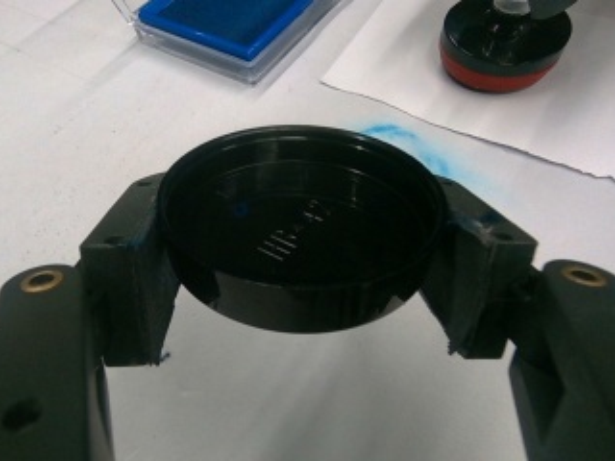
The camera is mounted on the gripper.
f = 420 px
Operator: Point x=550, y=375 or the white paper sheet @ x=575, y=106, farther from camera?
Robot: white paper sheet @ x=575, y=106
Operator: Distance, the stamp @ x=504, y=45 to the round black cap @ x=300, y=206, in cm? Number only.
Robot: 14.4
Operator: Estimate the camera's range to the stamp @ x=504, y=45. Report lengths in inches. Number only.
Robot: 7.3
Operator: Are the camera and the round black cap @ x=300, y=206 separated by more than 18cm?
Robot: no
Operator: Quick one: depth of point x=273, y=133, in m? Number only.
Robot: 0.099
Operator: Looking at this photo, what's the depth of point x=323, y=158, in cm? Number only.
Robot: 10.0
